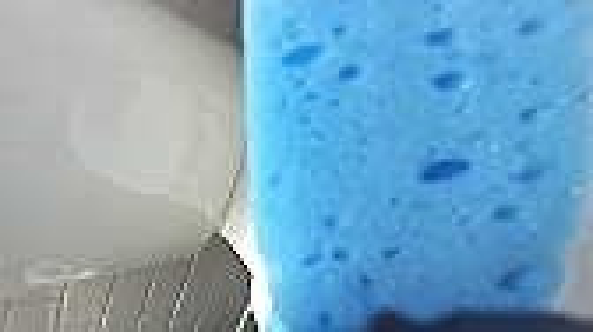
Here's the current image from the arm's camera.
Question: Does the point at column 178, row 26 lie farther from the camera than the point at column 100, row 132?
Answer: yes

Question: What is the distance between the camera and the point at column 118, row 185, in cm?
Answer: 34.1

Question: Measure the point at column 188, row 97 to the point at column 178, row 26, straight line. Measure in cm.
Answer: 8.4

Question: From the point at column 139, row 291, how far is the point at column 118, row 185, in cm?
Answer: 45.1

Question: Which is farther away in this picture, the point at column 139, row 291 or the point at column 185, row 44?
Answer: point at column 139, row 291

